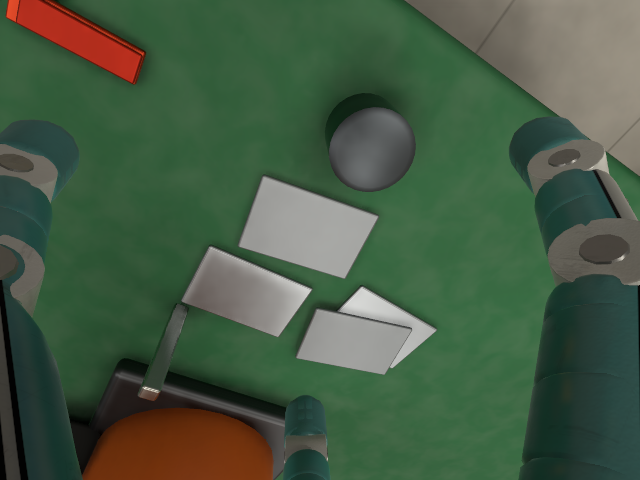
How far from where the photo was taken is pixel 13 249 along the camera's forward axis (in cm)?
6.9

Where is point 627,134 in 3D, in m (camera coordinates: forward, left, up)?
(1.275, -1.013, 0.348)

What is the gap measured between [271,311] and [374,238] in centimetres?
15.4

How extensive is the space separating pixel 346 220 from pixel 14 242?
0.349 m

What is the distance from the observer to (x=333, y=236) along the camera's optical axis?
1.370ft

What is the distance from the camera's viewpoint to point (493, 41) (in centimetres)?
110.7

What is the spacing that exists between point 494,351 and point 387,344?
6.29 inches

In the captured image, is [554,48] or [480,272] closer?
[480,272]

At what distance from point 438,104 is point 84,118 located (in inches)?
12.61

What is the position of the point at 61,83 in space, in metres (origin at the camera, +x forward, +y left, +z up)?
(0.330, 0.221, 0.134)

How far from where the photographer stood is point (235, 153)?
0.370 meters

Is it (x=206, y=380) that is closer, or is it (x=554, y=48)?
(x=206, y=380)

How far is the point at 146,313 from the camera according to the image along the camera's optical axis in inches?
18.42

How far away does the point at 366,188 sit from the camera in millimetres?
333

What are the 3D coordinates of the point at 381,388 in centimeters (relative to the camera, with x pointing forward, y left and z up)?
(56.5, -9.0, -21.7)

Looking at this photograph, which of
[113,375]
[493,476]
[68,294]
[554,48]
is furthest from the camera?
[554,48]

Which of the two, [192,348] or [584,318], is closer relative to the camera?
[584,318]

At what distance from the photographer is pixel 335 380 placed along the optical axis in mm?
551

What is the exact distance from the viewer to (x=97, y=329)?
477mm

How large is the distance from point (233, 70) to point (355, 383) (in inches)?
17.15

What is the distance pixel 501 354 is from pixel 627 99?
114.9 cm

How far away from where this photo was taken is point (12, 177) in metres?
0.083

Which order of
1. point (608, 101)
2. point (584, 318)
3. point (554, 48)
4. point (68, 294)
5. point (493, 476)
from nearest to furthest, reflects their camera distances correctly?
point (584, 318) → point (68, 294) → point (493, 476) → point (554, 48) → point (608, 101)
